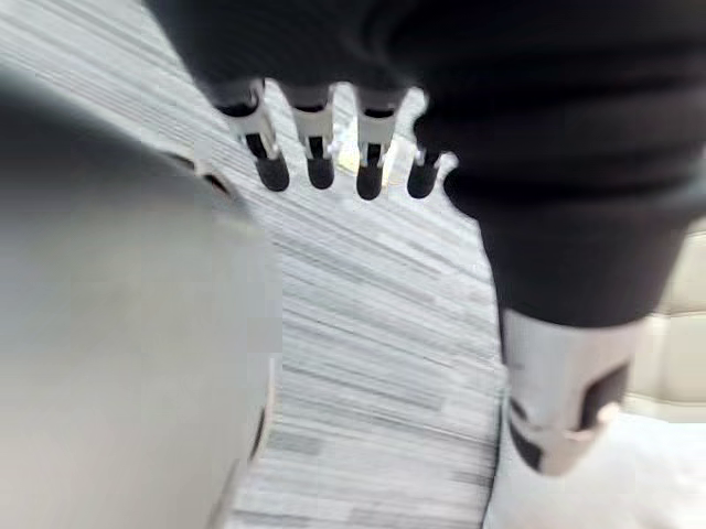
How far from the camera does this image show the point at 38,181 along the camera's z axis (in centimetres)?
6.4

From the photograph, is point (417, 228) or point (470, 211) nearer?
point (470, 211)

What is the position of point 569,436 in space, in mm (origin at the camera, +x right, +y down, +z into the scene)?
(51, 40, 82)

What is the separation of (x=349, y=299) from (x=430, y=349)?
0.678ft

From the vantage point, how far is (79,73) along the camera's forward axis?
1.581 feet

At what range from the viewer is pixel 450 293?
71.9 cm

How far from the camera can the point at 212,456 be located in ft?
0.36

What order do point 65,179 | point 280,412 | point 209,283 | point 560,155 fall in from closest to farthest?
point 560,155
point 65,179
point 209,283
point 280,412

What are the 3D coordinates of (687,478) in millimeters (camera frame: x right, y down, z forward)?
(509, 319, 512)

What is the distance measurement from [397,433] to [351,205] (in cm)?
44.2

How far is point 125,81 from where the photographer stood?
0.51 meters

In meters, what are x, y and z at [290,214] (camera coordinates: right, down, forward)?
(-0.127, -0.108, 0.591)

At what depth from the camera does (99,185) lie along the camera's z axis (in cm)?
7.5

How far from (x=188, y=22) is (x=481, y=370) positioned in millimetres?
772

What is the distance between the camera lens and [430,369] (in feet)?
2.22

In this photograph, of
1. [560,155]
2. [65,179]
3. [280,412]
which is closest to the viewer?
[560,155]

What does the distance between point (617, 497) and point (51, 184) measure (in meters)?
0.80

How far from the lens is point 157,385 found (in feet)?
0.28

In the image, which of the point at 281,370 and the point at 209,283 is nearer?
the point at 209,283

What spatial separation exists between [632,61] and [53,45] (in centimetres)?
71.6

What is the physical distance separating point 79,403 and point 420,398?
25.80 inches

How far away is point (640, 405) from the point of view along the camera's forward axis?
2.373 ft
